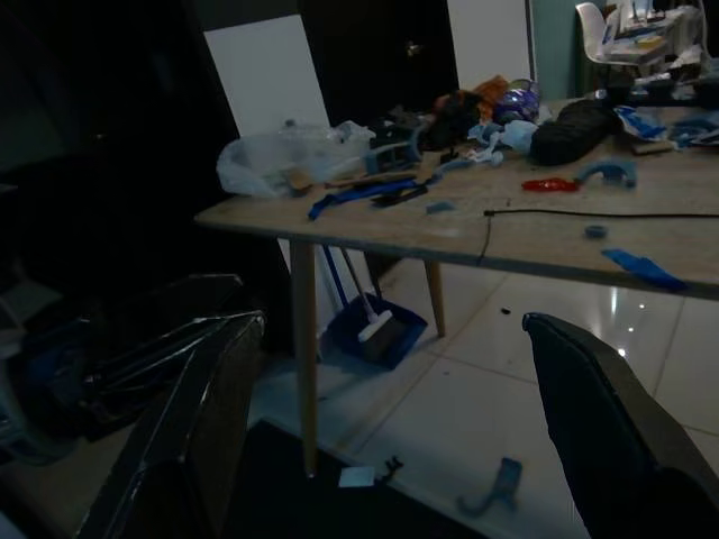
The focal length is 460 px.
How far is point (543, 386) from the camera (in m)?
0.104
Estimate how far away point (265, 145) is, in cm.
83.3
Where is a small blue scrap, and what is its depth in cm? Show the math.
Location: (500, 483)
Edges: (471, 517), (522, 472)
Size in the image = sqrt((522 - 471)^2 + (517 - 472)^2) = 68 px
True size ≈ 14.7 cm
Distance = focal length * true size / size in the image = 460 * 14.7 / 68 = 99.4 cm
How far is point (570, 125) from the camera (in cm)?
64.0
